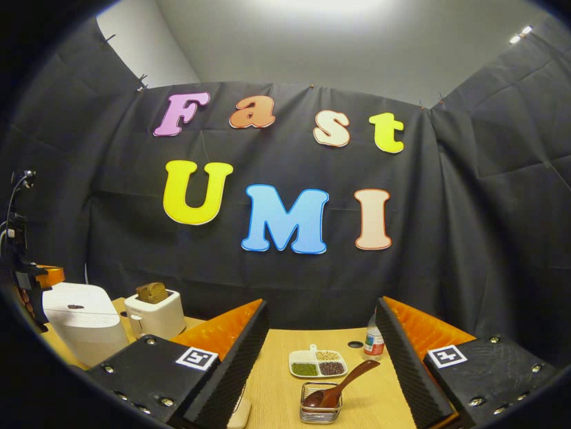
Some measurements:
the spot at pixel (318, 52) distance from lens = 68.6 in
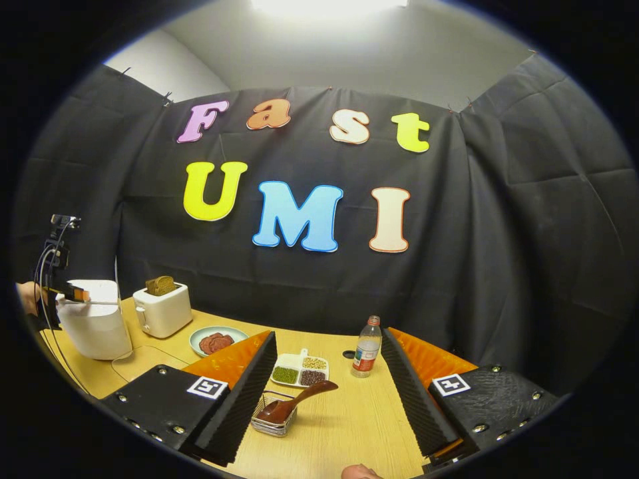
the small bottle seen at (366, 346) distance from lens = 17.9 in
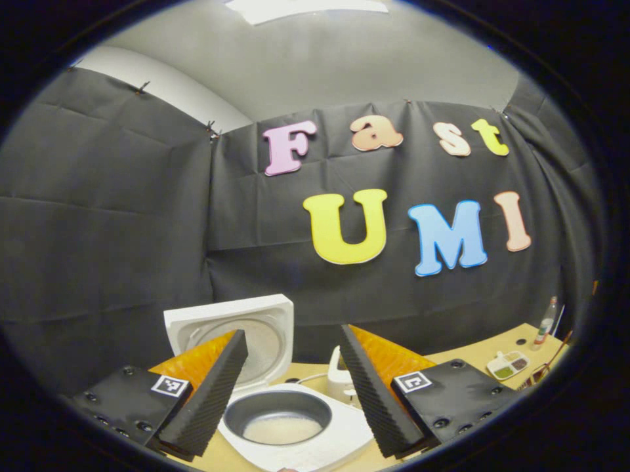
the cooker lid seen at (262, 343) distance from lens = 14.6 in
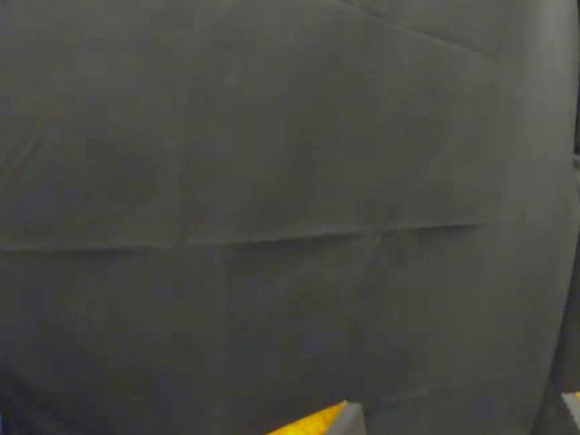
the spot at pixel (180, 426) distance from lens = 22.5 in
